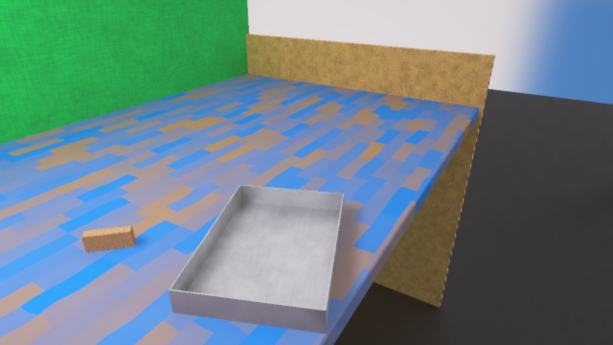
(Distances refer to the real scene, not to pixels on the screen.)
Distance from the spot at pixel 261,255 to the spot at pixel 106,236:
19.5 centimetres
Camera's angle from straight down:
64°
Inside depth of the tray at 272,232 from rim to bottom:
2.9 centimetres
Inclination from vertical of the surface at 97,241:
0°
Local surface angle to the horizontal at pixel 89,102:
90°
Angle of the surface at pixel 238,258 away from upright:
90°
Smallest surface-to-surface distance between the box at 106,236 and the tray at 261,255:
10.0 centimetres
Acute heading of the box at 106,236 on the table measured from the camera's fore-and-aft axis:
77°
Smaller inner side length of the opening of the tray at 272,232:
15.5 centimetres
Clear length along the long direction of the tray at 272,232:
22.3 centimetres
